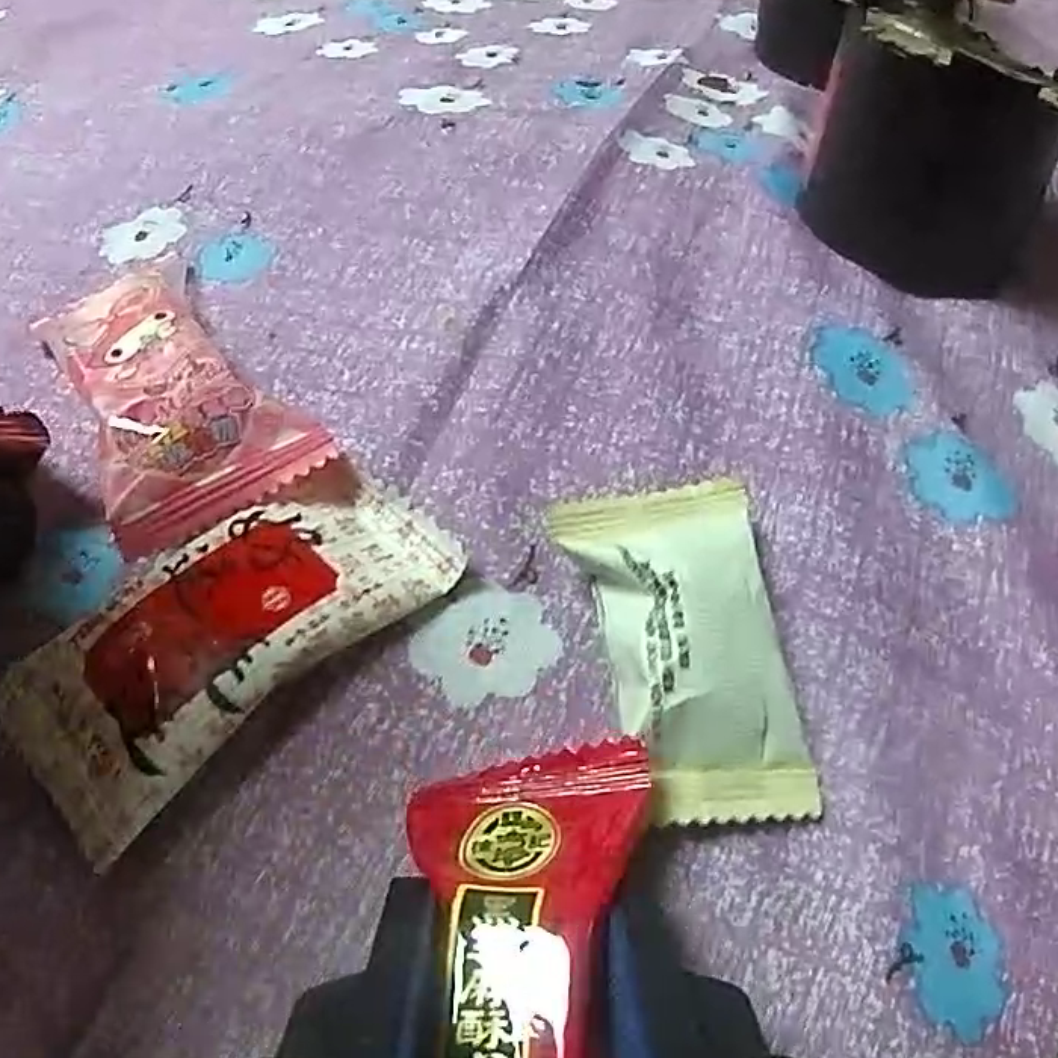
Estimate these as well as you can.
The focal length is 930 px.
Relative to the bright red candy packet @ (x=522, y=1007), tell me if the white-and-red packet @ (x=212, y=659) is right or left in the image. -> left
Compared with the pink cartoon packet @ (x=167, y=402), is the bright red candy packet @ (x=522, y=1007) on the right or the left in the picture? -> right
Horizontally in the photo, is the path from the bright red candy packet @ (x=522, y=1007) to the cream packet @ (x=696, y=644) to the right or to the left? -> right
what move in the camera's directions, left/right, up/down and forward/back, gets the back stand black canisters @ (x=937, y=130) to where the white-and-red packet @ (x=212, y=659) is? Measure in inches. -> 5.3 inches to the left; 4.4 inches down; 0.9 inches back
Relative to where the bright red candy packet @ (x=522, y=1007) is, is the pink cartoon packet @ (x=167, y=402) closer to the lens or farther from it? -> farther
Tell me whether the cream packet @ (x=696, y=644) needs to go down or up in the image to reach the pink cartoon packet @ (x=167, y=402). -> up
If the cream packet @ (x=696, y=644) were slid to the bright red candy packet @ (x=522, y=1007), which way would it move in the image, down or up? -> down
